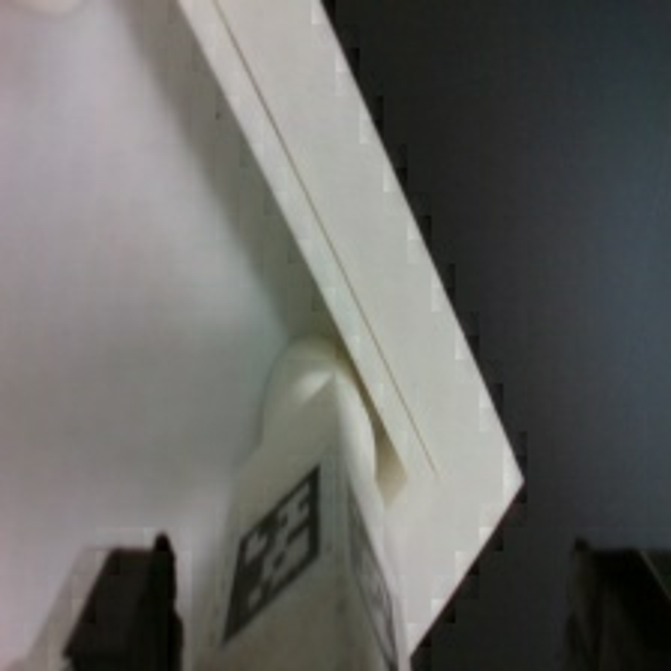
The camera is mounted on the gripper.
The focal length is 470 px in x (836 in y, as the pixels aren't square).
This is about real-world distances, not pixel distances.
Please estimate how far point (516, 265) lies from point (262, 402).
approx. 9.2 cm

I need to know: is point (262, 402) over 12 cm from the camera? Answer yes or no.
yes

Distance from point (256, 82) to point (328, 351)?
approx. 5.1 cm

Hey, which is nearer the camera, point (447, 414) or point (516, 265)?
point (447, 414)

What's the z-distance of point (256, 82) from the camera?
approx. 11.9 cm

How far is point (289, 277) from me, looking through this camera?
approx. 15.1 cm

